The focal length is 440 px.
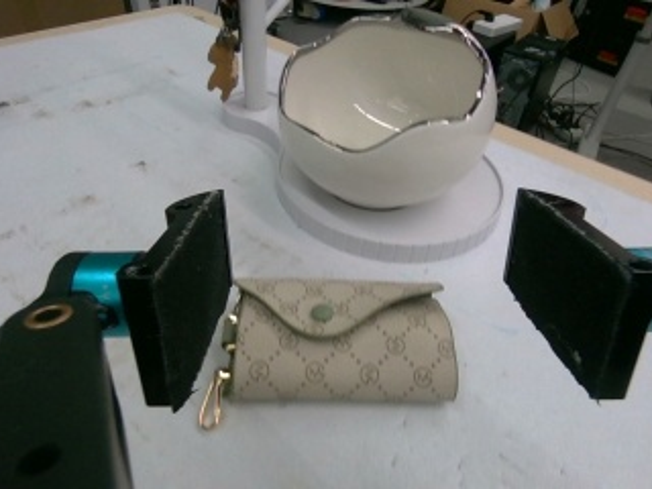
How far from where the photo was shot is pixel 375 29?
0.30 metres

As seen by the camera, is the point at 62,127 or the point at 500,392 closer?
the point at 500,392

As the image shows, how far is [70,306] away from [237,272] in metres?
0.19

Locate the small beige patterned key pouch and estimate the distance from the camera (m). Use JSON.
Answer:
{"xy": [345, 343], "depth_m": 0.199}

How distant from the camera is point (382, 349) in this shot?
19.9 cm

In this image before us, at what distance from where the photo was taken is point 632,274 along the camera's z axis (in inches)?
2.86

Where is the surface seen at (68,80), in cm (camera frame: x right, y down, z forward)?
(-25.4, -16.2, 43.8)

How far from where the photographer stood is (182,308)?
0.08 metres

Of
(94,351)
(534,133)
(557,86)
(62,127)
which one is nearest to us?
(94,351)

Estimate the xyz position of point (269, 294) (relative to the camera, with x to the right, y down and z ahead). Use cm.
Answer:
(-2.7, 2.4, 21.3)

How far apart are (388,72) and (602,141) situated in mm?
1831

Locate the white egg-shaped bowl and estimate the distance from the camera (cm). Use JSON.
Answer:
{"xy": [382, 113], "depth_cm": 32.4}

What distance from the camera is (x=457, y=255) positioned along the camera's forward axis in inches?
11.16

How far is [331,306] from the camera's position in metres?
0.20

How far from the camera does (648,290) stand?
0.07 m

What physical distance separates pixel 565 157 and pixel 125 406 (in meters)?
0.42

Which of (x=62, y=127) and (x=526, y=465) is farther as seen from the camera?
(x=62, y=127)

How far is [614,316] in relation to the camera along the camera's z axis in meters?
0.08

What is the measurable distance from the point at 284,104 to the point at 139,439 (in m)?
0.20
